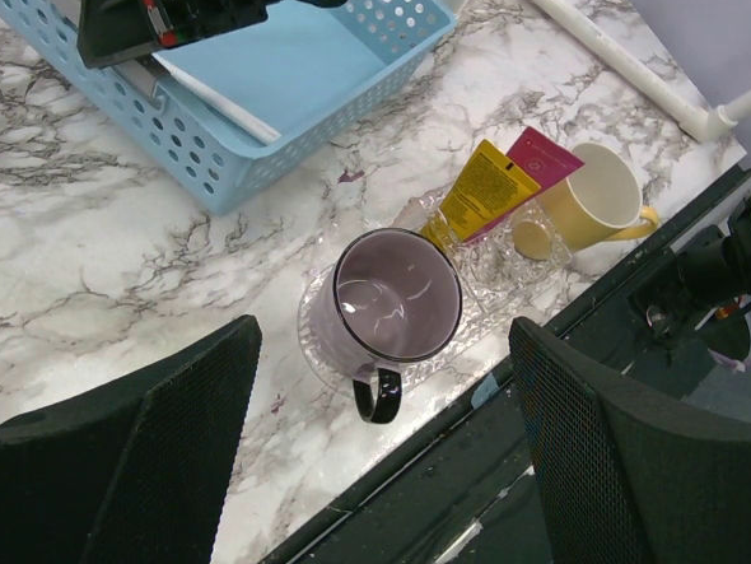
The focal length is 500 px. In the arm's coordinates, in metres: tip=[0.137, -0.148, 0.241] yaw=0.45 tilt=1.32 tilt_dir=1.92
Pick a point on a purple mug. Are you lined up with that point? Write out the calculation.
Purple mug: at (386, 310)
Spot straight below the gripper: (273, 419)
Error right in the picture: about 0.076 m
Error up in the picture: about 0.086 m
Picture right, in the arm's axes = (cos(yaw), sin(yaw)) = (cos(0.45), sin(0.45)) = (0.900, 0.435)
Picture up, in the arm's axes = (-sin(yaw), cos(yaw)) = (-0.435, 0.900)
Move = error right * picture right + error up * picture up = 0.076 * (0.900, 0.435) + 0.086 * (-0.435, 0.900) = (0.031, 0.110) m
Target = tip + move = (0.137, -0.148) + (0.031, 0.110) = (0.168, -0.038) m
Distance to move = sqrt(0.031^2 + 0.110^2) = 0.114 m
Lined up (within 0.02 m)? 0.114 >= 0.02, so no
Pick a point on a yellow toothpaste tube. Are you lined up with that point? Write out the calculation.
Yellow toothpaste tube: at (491, 187)
Spot straight below the gripper: (273, 419)
Error right in the picture: about 0.105 m
Error up in the picture: about 0.135 m
Picture right, in the arm's axes = (cos(yaw), sin(yaw)) = (cos(0.45), sin(0.45)) = (0.900, 0.435)
Picture up, in the arm's axes = (-sin(yaw), cos(yaw)) = (-0.435, 0.900)
Move = error right * picture right + error up * picture up = 0.105 * (0.900, 0.435) + 0.135 * (-0.435, 0.900) = (0.036, 0.167) m
Target = tip + move = (0.137, -0.148) + (0.036, 0.167) = (0.173, 0.019) m
Distance to move = sqrt(0.036^2 + 0.167^2) = 0.171 m
Lined up (within 0.02 m)? 0.171 >= 0.02, so no
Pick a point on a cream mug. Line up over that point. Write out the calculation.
Cream mug: at (584, 219)
Spot straight below the gripper: (273, 419)
Error right in the picture: about 0.210 m
Error up in the picture: about 0.150 m
Picture right, in the arm's axes = (cos(yaw), sin(yaw)) = (cos(0.45), sin(0.45)) = (0.900, 0.435)
Picture up, in the arm's axes = (-sin(yaw), cos(yaw)) = (-0.435, 0.900)
Move = error right * picture right + error up * picture up = 0.210 * (0.900, 0.435) + 0.150 * (-0.435, 0.900) = (0.124, 0.226) m
Target = tip + move = (0.137, -0.148) + (0.124, 0.226) = (0.261, 0.078) m
Distance to move = sqrt(0.124^2 + 0.226^2) = 0.258 m
Already lined up (within 0.02 m)? 0.258 >= 0.02, so no
